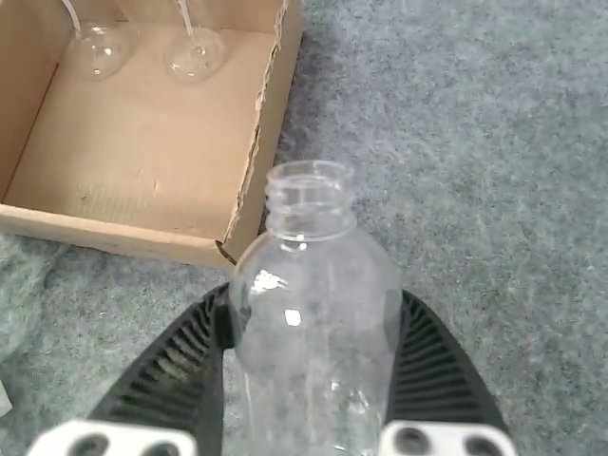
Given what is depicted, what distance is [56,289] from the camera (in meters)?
0.23

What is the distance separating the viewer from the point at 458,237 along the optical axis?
21.8 cm

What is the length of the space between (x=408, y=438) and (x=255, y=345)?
0.05 metres

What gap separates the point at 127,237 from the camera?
6.94 inches

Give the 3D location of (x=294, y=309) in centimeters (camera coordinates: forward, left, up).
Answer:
(11.2, 0.5, -2.1)

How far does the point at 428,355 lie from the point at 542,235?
146 mm

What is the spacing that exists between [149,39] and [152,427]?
26.8 centimetres

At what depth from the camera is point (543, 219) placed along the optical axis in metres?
0.22

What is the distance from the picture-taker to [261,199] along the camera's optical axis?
0.21 meters

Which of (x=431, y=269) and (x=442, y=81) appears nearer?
(x=431, y=269)

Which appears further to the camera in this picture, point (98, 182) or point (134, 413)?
point (98, 182)

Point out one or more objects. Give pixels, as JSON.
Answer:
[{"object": "open-necked clear bottle", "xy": [310, 237]}]

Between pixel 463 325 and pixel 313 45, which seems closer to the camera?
pixel 463 325

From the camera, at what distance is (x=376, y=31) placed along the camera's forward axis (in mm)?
266

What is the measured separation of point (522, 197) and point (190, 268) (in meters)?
0.18

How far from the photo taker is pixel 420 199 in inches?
8.91

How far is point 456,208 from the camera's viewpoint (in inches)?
8.77

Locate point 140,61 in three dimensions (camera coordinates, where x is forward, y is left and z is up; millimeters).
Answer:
(276, 111, 107)
